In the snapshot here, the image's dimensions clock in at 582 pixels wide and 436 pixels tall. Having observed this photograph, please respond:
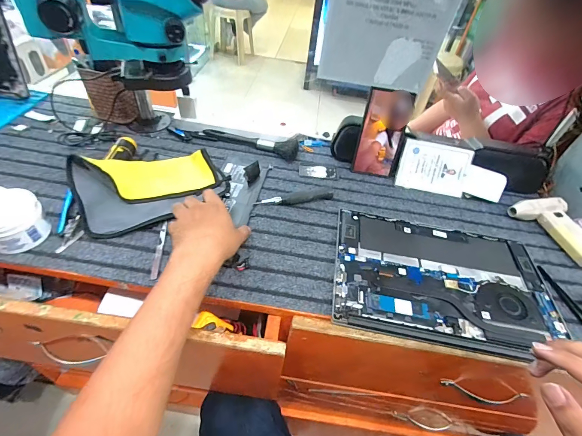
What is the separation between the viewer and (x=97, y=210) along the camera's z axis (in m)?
0.474

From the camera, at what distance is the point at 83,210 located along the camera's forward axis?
1.529ft

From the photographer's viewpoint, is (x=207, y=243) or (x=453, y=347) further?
(x=453, y=347)

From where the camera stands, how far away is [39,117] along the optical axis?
65.4cm

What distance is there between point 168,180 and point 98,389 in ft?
1.173

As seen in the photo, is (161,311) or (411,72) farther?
(411,72)

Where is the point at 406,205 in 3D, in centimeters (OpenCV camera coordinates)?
(21.9, -2.3, 58.4)

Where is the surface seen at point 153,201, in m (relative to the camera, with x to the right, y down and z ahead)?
(-0.225, -0.027, 0.502)

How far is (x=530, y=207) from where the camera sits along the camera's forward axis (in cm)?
58.0

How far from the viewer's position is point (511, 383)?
458mm

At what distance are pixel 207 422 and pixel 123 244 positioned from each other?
0.360 m

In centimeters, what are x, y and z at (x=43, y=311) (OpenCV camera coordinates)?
(-30.6, 11.5, 37.9)

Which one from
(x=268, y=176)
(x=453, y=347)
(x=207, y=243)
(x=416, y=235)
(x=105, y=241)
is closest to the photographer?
(x=207, y=243)

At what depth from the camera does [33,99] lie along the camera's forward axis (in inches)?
27.20

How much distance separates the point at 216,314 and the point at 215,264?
0.683ft

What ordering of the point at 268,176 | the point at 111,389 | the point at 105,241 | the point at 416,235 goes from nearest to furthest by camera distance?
the point at 111,389, the point at 105,241, the point at 416,235, the point at 268,176

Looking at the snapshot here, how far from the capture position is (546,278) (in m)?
0.488

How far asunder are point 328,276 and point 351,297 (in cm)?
5.0

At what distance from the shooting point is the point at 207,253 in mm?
345

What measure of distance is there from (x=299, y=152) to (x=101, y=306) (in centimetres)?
46.2

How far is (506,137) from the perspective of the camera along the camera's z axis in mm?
767

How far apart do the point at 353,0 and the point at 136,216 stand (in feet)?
1.689

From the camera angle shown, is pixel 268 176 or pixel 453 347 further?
pixel 268 176
